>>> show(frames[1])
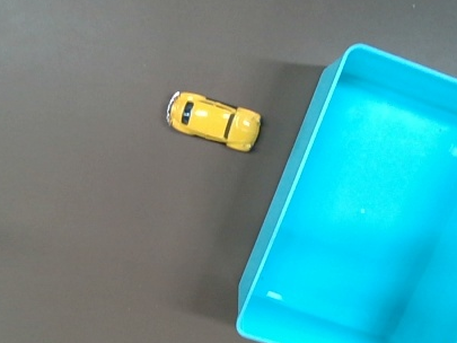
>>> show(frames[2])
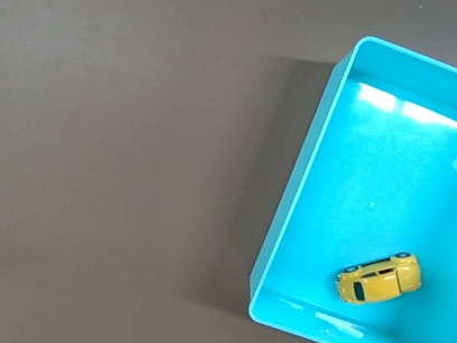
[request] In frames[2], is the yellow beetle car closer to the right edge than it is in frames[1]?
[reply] yes
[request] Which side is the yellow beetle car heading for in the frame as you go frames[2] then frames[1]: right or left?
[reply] left
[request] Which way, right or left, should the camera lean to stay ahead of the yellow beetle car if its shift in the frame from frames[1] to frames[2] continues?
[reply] right
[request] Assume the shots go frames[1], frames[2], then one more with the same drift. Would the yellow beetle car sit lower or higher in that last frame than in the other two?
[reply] lower
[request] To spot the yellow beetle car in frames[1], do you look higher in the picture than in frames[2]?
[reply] yes
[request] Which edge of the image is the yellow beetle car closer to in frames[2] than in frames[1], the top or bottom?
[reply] bottom
